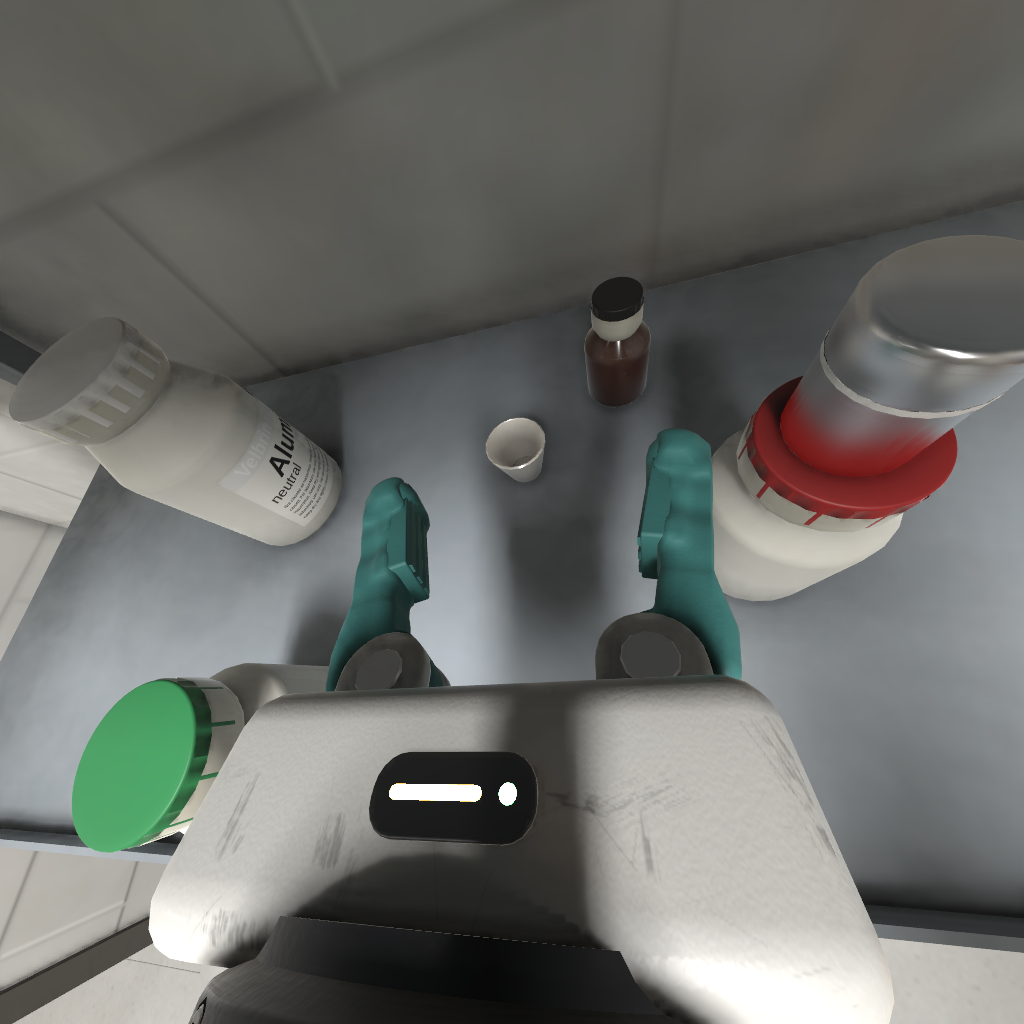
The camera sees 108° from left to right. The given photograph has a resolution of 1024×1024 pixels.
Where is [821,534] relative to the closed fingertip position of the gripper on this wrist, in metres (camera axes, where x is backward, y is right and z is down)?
(-0.016, 0.110, 0.018)

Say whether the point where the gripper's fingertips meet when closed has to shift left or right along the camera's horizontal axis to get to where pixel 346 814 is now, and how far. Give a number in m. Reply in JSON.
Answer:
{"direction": "left", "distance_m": 0.024}

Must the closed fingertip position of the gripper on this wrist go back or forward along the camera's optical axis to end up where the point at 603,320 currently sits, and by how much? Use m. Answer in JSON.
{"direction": "forward", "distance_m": 0.105}

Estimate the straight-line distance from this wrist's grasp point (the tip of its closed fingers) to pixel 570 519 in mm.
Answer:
144

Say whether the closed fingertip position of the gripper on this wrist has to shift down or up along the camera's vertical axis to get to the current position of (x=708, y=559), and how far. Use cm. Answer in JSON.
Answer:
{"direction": "down", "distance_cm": 2.0}

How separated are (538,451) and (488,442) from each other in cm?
3.8

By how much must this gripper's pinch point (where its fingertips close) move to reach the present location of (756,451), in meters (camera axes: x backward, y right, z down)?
(-0.009, 0.081, -0.011)

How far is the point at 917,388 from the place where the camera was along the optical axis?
0.085 metres

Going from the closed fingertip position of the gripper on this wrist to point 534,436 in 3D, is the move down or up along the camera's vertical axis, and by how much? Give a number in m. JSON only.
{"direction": "up", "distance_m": 0.044}

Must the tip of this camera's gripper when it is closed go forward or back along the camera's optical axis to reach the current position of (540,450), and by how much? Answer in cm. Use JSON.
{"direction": "forward", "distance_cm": 12.4}

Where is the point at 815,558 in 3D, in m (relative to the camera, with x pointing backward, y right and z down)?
(-0.144, 0.117, 0.018)

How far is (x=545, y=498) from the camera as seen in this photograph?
27.2 centimetres

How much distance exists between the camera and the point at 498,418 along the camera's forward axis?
0.313 meters

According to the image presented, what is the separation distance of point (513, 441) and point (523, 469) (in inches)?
1.43

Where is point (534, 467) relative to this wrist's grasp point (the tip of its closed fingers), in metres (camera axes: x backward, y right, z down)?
(-0.135, 0.010, -0.021)

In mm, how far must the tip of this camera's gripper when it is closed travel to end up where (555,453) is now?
169

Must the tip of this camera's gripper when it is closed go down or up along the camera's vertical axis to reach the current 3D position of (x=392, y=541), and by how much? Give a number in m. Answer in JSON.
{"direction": "down", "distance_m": 0.018}

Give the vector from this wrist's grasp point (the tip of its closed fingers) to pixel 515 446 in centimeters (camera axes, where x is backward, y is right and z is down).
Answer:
(-15.8, -0.3, -3.9)

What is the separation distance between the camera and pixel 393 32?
210 mm

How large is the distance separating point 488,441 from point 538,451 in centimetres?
3.8
